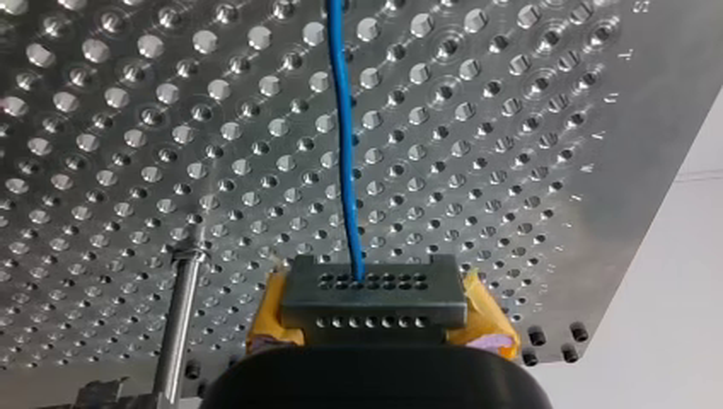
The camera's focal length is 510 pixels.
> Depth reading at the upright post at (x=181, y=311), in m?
Its depth is about 0.25 m.
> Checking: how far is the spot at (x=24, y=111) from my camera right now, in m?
Depth: 0.21 m.
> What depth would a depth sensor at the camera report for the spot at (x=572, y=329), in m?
Somewhere near 0.36 m.
